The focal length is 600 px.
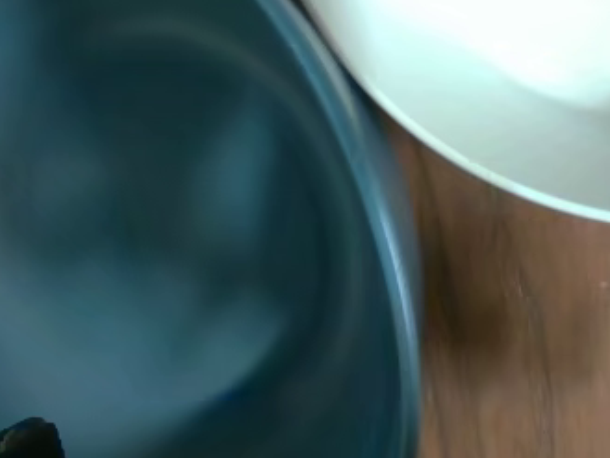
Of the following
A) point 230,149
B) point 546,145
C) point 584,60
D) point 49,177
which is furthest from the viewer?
point 49,177

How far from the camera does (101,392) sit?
0.566 ft

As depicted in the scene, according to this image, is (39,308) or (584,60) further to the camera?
(39,308)

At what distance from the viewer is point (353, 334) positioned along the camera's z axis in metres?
0.137

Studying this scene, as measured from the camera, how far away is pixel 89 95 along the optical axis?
15.7cm

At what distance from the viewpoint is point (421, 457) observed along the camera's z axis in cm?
14.7

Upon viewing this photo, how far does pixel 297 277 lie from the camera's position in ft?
0.476

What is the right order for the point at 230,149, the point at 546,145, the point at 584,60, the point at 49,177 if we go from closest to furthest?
the point at 546,145 < the point at 584,60 < the point at 230,149 < the point at 49,177

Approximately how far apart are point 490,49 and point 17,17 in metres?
0.112

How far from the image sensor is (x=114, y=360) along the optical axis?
17.3cm

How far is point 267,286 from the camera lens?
0.149 metres

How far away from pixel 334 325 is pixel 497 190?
0.048 meters

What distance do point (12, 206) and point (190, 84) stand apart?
2.66 inches

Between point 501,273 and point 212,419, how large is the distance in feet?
0.279

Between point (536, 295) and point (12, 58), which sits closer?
point (536, 295)

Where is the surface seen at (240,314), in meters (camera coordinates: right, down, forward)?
(-0.016, 0.022, 0.154)

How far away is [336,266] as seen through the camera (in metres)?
0.139

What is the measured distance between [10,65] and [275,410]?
0.361 ft

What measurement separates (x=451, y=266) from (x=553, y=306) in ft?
0.078

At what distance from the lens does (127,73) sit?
0.151 metres

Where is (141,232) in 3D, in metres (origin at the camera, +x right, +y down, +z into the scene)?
(-0.042, 0.001, 0.161)

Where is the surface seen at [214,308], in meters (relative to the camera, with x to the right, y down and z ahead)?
(-0.023, 0.021, 0.157)

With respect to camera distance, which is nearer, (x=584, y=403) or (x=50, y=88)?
(x=584, y=403)
